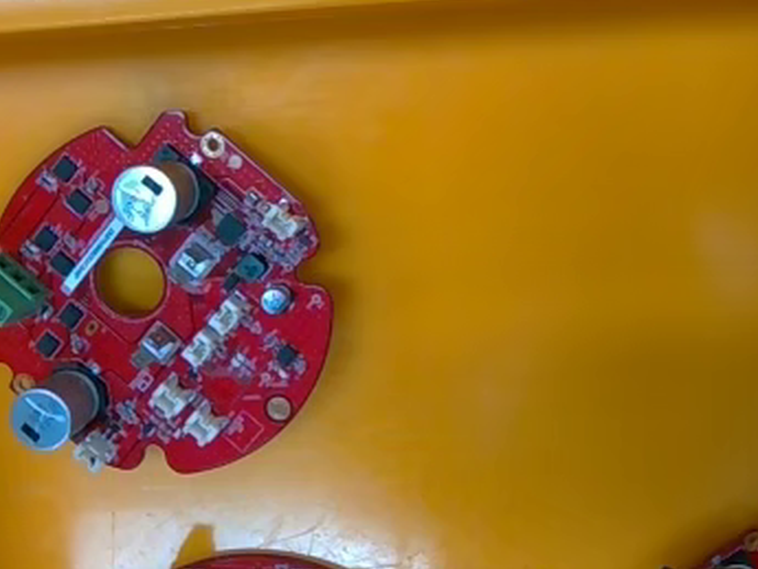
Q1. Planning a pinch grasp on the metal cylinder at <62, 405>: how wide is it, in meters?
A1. 0.014 meters

